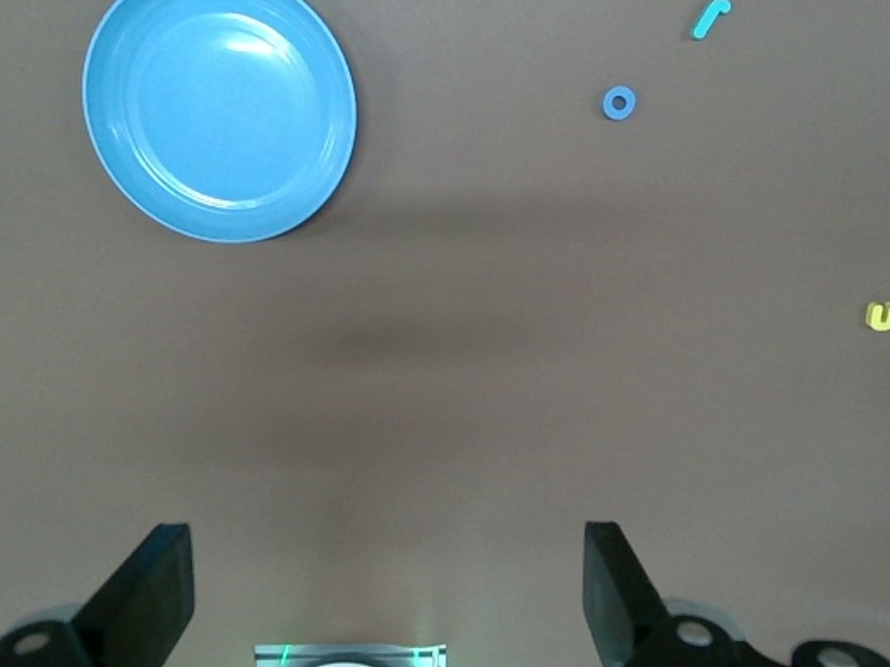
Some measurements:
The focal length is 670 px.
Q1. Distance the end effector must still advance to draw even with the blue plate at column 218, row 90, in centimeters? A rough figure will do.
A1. 35 cm.

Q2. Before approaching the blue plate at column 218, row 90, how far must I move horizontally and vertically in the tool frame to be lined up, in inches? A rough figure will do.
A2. 6 in to the left, 7 in up.

